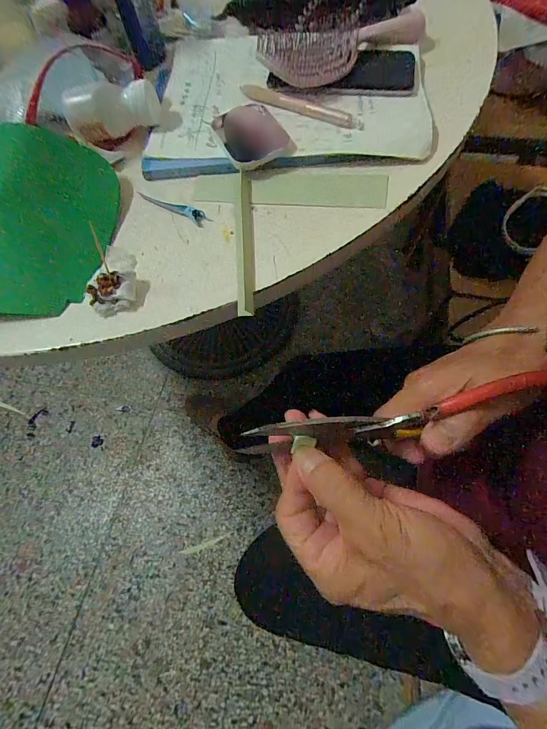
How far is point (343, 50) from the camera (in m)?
0.365
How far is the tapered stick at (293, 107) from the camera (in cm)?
37.0
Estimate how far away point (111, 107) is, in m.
0.352
